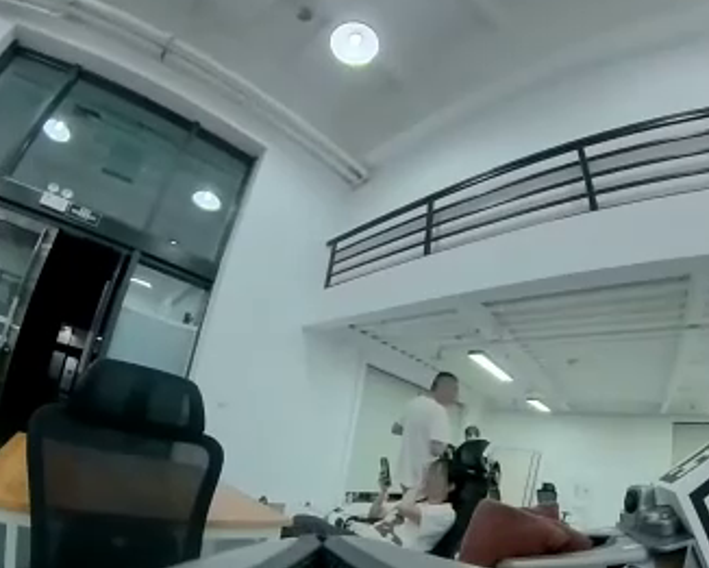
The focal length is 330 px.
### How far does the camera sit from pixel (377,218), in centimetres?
About 407.9 centimetres.

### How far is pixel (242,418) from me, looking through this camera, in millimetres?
Estimated at 3113 millimetres.

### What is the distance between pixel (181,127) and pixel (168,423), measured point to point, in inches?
I'd say 167.6 inches.

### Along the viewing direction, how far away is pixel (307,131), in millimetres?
Somewhere near 4324 millimetres.

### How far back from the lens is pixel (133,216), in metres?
Close to 3.176 metres.

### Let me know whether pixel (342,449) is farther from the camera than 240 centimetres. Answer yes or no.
yes

